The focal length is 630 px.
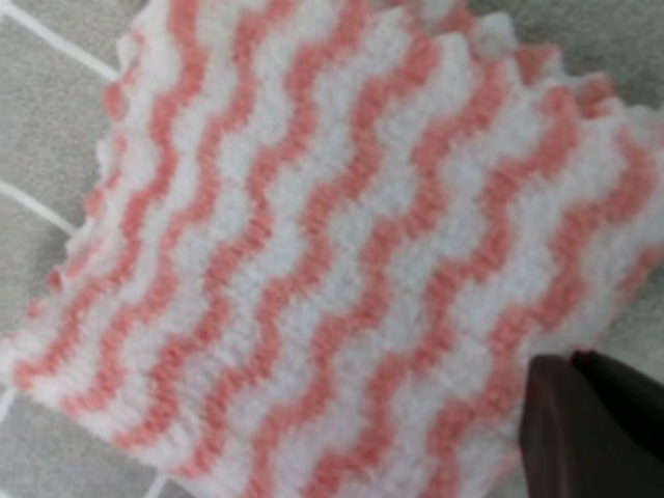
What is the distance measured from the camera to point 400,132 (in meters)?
0.14

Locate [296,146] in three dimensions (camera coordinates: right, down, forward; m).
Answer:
(-0.006, -0.027, 0.142)

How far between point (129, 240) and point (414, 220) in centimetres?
7.0

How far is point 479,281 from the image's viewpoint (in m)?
0.13

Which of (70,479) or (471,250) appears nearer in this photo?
(471,250)

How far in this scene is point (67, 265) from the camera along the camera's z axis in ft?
0.53

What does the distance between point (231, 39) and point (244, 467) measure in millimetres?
93

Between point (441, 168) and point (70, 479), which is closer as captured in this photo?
point (441, 168)

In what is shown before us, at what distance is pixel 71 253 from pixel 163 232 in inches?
1.12

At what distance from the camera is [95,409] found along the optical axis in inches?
5.81

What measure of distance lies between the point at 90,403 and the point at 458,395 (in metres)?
0.08

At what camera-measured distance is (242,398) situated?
14.3 cm

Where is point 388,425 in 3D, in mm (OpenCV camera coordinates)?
(14, 34, 135)

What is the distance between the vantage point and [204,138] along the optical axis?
5.86 inches

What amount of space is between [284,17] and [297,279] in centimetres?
5.5

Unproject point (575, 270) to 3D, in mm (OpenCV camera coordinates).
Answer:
(51, 1, 128)

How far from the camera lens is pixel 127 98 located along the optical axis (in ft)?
0.51

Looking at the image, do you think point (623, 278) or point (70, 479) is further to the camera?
point (70, 479)

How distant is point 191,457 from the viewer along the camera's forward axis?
5.60 inches

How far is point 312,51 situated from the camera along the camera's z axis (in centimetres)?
12.8
